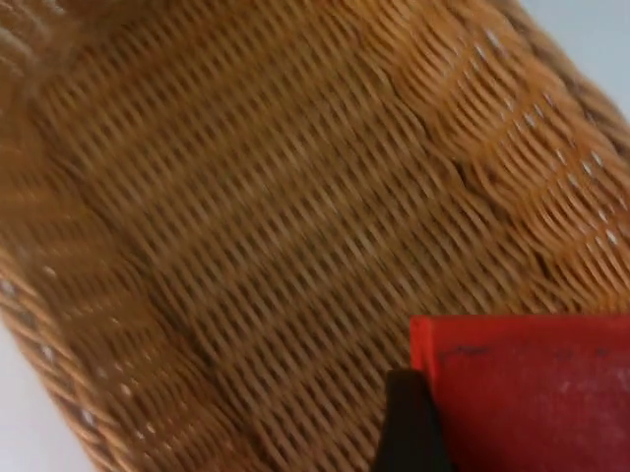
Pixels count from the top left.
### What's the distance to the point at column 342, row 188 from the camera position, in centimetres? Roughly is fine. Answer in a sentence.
The camera sees the point at column 342, row 188 at a depth of 25 cm.

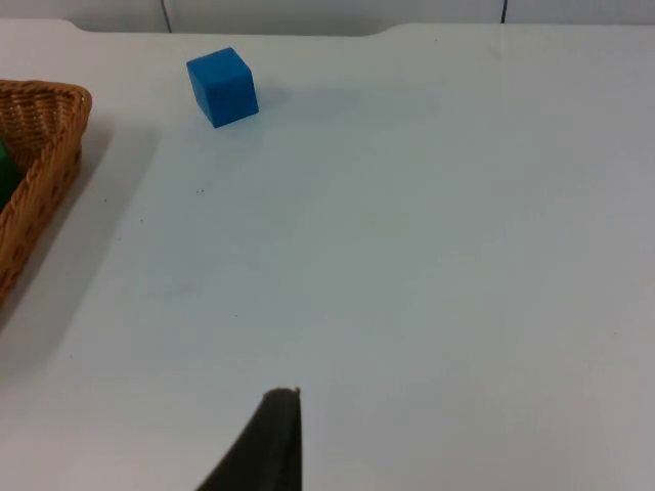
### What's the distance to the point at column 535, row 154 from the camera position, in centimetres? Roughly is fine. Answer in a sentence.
The camera sees the point at column 535, row 154 at a depth of 57 cm.

